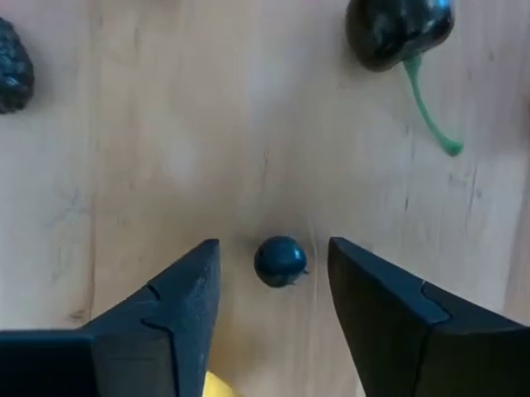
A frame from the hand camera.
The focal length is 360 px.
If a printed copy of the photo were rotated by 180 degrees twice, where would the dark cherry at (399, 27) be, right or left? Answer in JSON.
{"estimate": "right"}
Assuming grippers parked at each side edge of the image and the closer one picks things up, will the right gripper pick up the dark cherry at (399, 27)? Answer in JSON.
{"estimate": "yes"}
